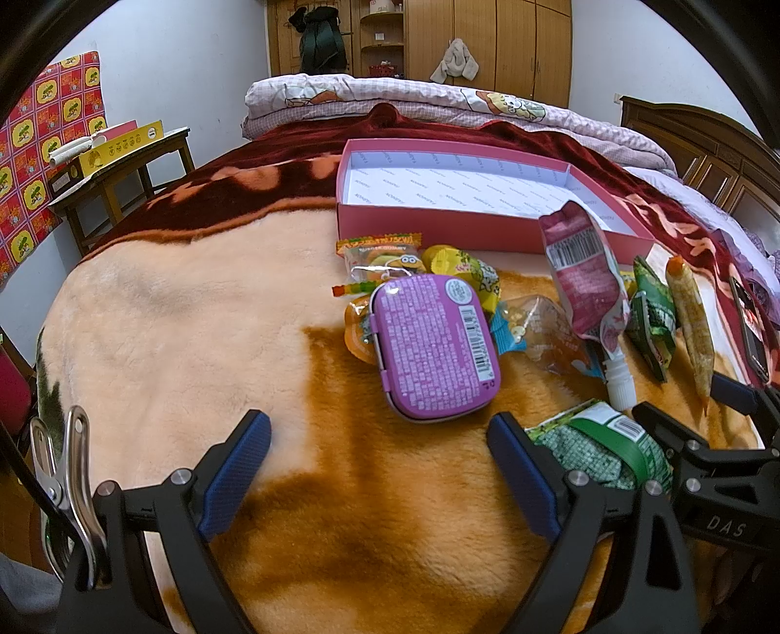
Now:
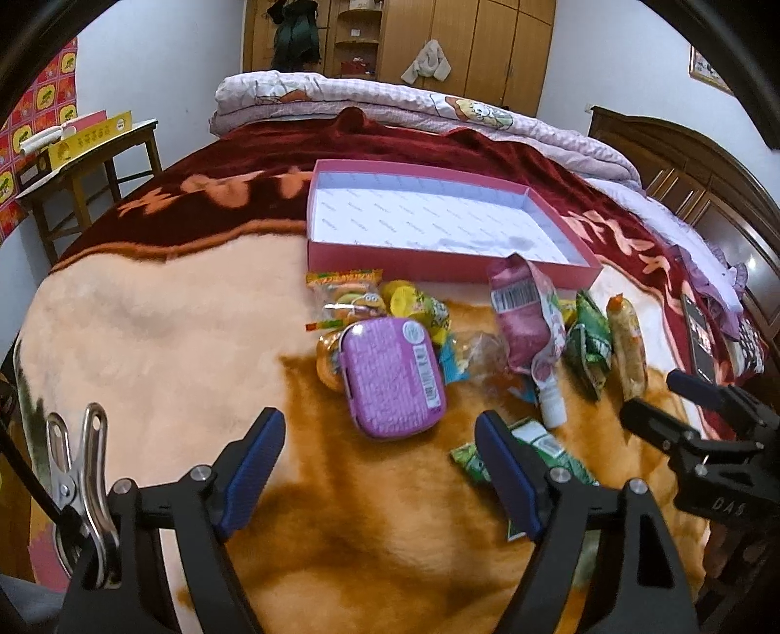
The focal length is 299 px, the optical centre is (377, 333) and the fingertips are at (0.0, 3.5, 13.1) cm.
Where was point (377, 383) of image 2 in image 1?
[416, 349]
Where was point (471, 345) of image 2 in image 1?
[526, 311]
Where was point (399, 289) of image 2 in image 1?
[441, 251]
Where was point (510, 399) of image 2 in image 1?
[573, 377]
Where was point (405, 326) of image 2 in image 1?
[449, 284]
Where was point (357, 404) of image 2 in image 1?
[390, 375]
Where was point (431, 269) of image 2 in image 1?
[475, 236]
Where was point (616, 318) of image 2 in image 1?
[679, 283]
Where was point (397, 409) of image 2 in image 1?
[441, 382]
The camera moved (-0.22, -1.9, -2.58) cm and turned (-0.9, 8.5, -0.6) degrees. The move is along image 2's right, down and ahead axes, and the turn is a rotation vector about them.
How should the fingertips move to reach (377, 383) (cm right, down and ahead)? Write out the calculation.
In image 1: (416, 349)
Lens distortion: small
Without the rotation = (416, 349) rotated by (0.9, -8.5, 0.6) degrees = (371, 344)
Shift in y = 344 - 383 = -39 px
Pixels from centre = 344 - 333 = 11 px
Depth = (focal length * move down - pixels from centre * move ahead) / shift = (299 * (-1.9) - 11 * (-2.58)) / (-39) = (-568.1 - (-28.38)) / (-39) = -539.72 / (-39) = 13.8 cm
Right of the camera = (x - centre x) * depth / focal length = (377 - 377) * 13.8 / 299 = 0.0 cm
Down from the camera = (y - centre y) * depth / focal length = (383 - 333) * 13.8 / 299 = 2.3 cm
Offset = (right, down, depth) - fingertips = (0.0, 2.3, 13.8) - (0.0, 3.5, 13.1) = (0.0, -1.2, 0.7) cm
Between the fingers? maybe
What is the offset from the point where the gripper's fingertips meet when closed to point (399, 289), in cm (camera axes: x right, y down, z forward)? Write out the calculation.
In image 1: (441, 251)
Lens distortion: small
Without the rotation = (441, 251) rotated by (0.9, -8.5, 0.6) degrees = (397, 248)
Shift in y = 248 - 289 = -41 px
Pixels from centre = 248 - 333 = -85 px
Depth = (focal length * move down - pixels from centre * move ahead) / shift = (299 * (-1.9) - (-85) * (-2.58)) / (-41) = (-568.1 - 219.3) / (-41) = -787.4 / (-41) = 19.2 cm
Right of the camera = (x - centre x) * depth / focal length = (399 - 377) * 19.2 / 299 = 1.4 cm
Down from the camera = (y - centre y) * depth / focal length = (289 - 333) * 19.2 / 299 = -2.8 cm
Offset = (right, down, depth) - fingertips = (1.4, -2.8, 19.2) - (0.0, 3.5, 13.1) = (1.4, -6.3, 6.1) cm
Between the fingers? no
